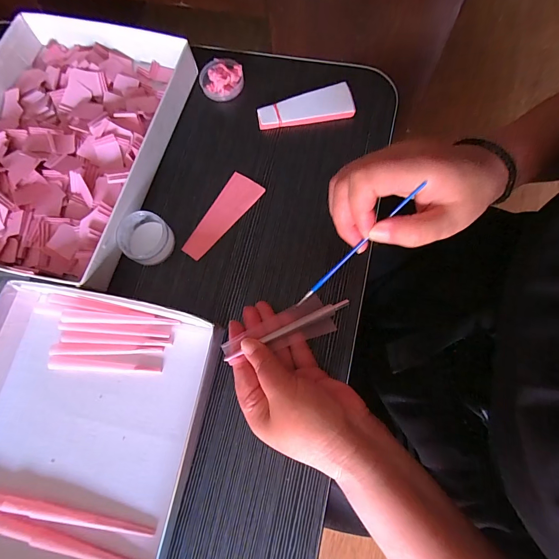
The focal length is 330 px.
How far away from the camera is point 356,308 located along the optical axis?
326 mm

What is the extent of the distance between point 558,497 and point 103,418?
345mm

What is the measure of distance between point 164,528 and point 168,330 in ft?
0.564

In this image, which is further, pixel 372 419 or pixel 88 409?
pixel 88 409

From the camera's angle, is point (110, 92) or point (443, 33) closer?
point (110, 92)

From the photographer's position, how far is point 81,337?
329 mm

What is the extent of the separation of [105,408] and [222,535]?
15.6 centimetres

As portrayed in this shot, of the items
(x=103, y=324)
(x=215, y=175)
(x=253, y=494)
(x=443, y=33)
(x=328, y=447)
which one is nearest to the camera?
(x=328, y=447)

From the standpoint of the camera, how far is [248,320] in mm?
313

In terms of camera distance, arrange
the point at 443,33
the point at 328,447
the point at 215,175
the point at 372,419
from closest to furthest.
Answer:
the point at 328,447, the point at 372,419, the point at 215,175, the point at 443,33

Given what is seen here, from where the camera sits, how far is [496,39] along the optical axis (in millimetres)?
1027

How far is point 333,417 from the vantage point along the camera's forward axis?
236 mm

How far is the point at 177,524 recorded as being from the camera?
29.0 cm

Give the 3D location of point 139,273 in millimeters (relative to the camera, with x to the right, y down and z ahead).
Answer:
(-146, -6, 347)

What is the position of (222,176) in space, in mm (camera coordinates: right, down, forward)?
(-67, -120, 387)

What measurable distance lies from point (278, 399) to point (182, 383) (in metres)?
0.121

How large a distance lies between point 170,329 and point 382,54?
66.9 centimetres

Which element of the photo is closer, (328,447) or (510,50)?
(328,447)

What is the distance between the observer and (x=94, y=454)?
308mm

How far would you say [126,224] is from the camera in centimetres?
34.5

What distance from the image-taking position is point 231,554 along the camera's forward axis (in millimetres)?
283

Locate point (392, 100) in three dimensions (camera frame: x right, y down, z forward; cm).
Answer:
(13.0, -20.5, 38.1)

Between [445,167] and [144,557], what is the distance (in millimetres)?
388
